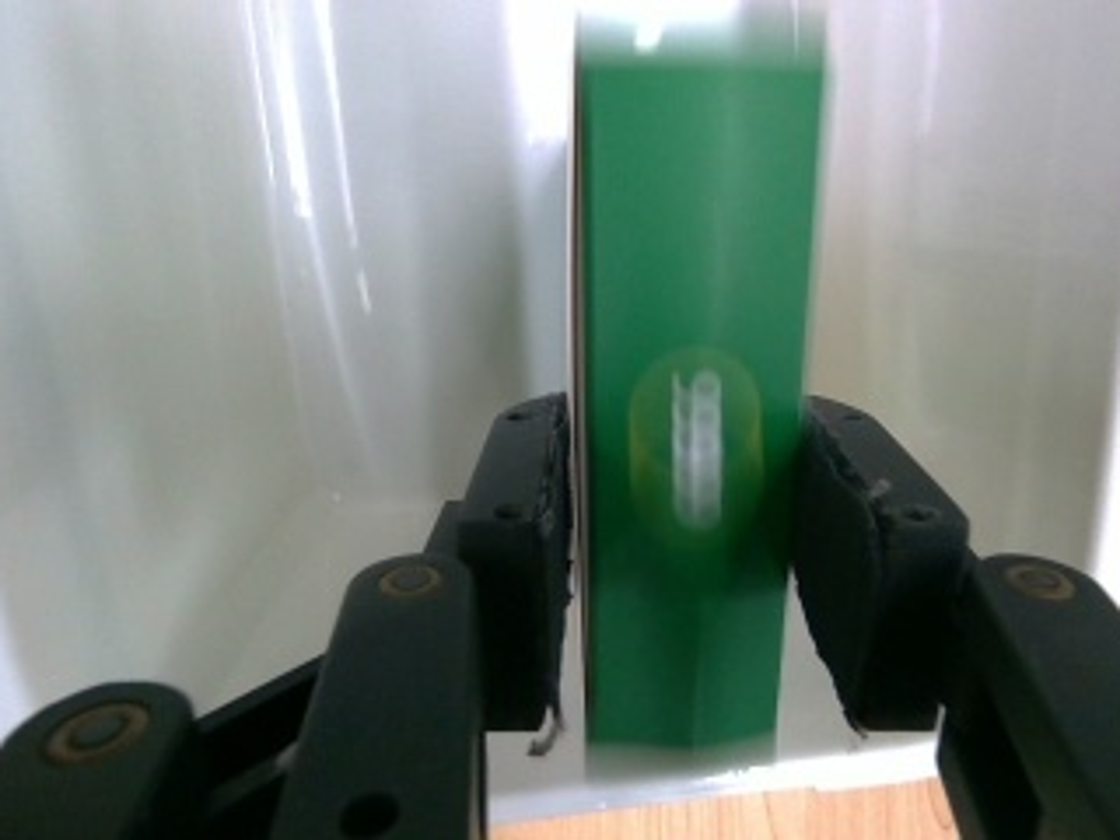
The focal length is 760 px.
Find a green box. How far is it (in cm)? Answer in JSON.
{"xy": [698, 103], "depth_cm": 7.5}
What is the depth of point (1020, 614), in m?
0.066
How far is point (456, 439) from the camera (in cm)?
23.5
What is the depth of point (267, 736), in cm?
6.7
